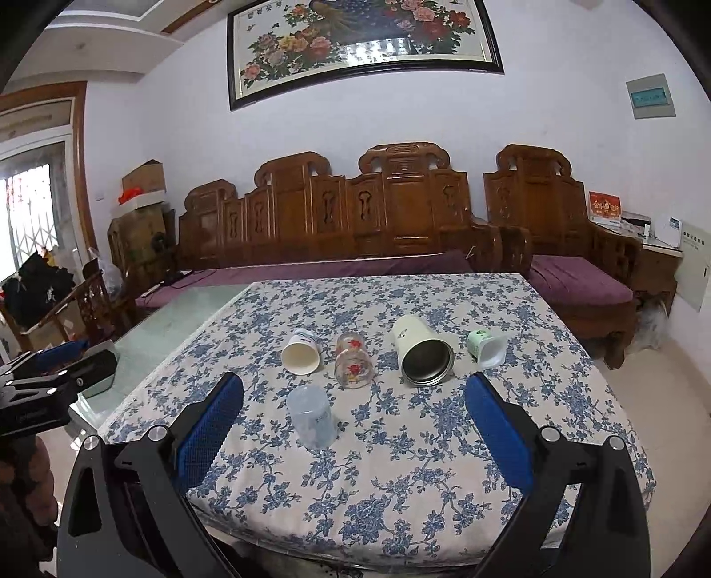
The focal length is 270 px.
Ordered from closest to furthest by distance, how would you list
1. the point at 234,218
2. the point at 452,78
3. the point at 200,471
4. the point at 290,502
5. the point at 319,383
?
the point at 200,471 < the point at 290,502 < the point at 319,383 < the point at 452,78 < the point at 234,218

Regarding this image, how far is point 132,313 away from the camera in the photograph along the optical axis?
1536 millimetres

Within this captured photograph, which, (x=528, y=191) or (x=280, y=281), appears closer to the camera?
(x=280, y=281)

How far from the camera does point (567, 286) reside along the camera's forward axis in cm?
86.3

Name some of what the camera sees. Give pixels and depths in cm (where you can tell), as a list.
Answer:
- clear plastic cup [312,416]
- small green cup [487,348]: 43.8 cm
- printed glass [353,361]
- white paper cup [302,351]: 49.6 cm
- cream steel-lined tumbler [422,356]: 45.5 cm

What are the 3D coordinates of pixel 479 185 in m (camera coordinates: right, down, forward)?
(0.736, -0.669, 1.384)

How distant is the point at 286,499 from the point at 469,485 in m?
0.227

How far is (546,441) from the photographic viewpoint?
0.061m

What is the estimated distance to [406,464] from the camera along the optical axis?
1.004 feet

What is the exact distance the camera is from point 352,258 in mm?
1586

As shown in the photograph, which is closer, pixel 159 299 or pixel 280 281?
pixel 280 281

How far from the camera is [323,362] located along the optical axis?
0.536 metres

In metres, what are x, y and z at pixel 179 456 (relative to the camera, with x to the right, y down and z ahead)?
(-0.053, 0.047, 0.060)

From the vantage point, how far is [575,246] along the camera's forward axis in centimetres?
121.6

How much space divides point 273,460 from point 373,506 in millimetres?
156

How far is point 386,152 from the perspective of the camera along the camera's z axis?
1.405 m

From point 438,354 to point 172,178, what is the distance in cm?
242.6

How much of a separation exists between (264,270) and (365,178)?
0.812 meters
